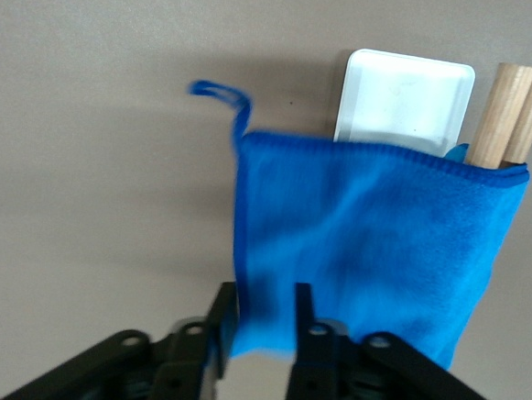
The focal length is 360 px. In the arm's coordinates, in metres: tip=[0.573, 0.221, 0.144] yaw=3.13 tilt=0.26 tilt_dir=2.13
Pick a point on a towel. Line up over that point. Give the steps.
Towel: at (393, 230)
Going straight down, the gripper lands at: (265, 318)
Error right in the image ≈ 0.074 m
Error up in the image ≈ 0.024 m
Image right, in the arm's axes = (cos(yaw), sin(yaw)) = (cos(3.13), sin(3.13)) = (-1.000, 0.012)
Image up, in the arm's axes = (-sin(yaw), cos(yaw)) = (-0.012, -1.000)
Move = error right * image right + error up * image up = 0.074 * (-1.000, 0.012) + 0.024 * (-0.012, -1.000) = (-0.074, -0.023) m
Target = tip + move = (0.573, 0.221) + (-0.074, -0.023) = (0.499, 0.198) m
Length of the move = sqrt((-0.074)^2 + (-0.023)^2) = 0.077 m
Lined up already (within 0.02 m)? 0.077 >= 0.02, so no
